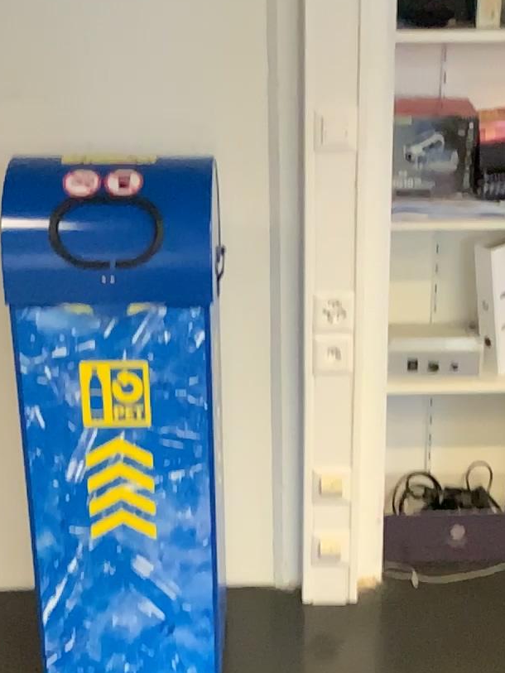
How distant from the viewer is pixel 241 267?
9.58 ft

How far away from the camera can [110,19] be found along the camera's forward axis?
274 cm

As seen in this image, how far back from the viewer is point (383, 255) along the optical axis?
3260mm

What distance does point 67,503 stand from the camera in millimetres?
2550

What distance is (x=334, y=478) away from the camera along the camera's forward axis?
297cm

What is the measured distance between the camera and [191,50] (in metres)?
2.77

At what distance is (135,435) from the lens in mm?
2498

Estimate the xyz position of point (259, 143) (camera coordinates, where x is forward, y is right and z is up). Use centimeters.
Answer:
(283, 2, 40)

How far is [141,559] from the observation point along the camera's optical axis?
2571 millimetres

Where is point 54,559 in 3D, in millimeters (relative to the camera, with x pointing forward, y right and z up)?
(2595, -390, -440)

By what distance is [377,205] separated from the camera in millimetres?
2814

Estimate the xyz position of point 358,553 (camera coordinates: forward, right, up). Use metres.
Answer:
(3.04, 0.25, -0.51)
